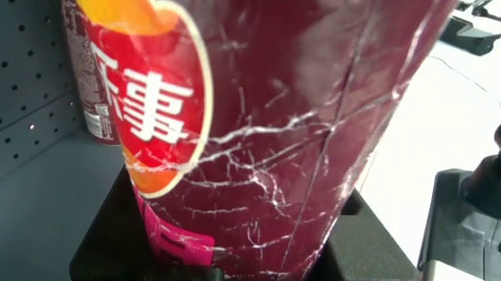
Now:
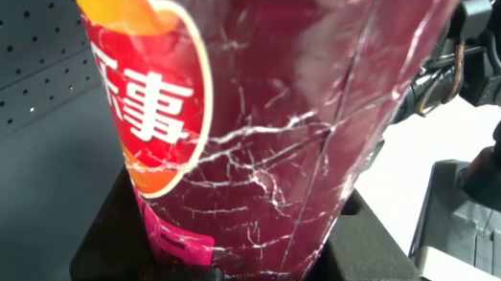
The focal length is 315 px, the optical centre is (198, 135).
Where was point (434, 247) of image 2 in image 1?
[441, 260]
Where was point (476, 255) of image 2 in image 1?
[485, 268]
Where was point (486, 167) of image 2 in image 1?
[488, 177]
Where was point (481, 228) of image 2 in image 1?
[488, 239]
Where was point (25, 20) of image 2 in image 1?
[29, 59]
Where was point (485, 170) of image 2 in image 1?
[487, 180]
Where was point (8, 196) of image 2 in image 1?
[16, 232]
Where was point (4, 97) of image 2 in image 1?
[10, 134]
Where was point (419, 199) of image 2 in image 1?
[423, 211]
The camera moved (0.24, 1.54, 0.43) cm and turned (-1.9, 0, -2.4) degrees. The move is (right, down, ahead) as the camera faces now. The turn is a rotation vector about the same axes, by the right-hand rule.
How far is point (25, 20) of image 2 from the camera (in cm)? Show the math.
In image 1: (29, 59)
Lens distortion: small
Corrected for the turn = (29, 59) rotated by (1.9, 0, 2.4) degrees = (31, 41)
Disparity in y = 41 - 20 = 21 px
Pixels from centre = 41 - 135 = -94 px
Depth = (focal length * move down - pixels from centre * move ahead) / disparity = (315 * 1.54 - (-94) * 0.43) / 21 = (485.1 - (-40.42)) / 21 = 525.52 / 21 = 25.0 cm
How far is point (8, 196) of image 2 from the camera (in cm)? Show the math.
In image 1: (16, 232)
Lens distortion: small
Corrected for the turn = (16, 232) rotated by (1.9, 0, 2.4) degrees = (14, 213)
Disparity in y = 213 - 196 = 17 px
Pixels from centre = 213 - 135 = 78 px
Depth = (focal length * move down - pixels from centre * move ahead) / disparity = (315 * 1.54 - 78 * 0.43) / 17 = (485.1 - 33.54) / 17 = 451.56 / 17 = 26.6 cm
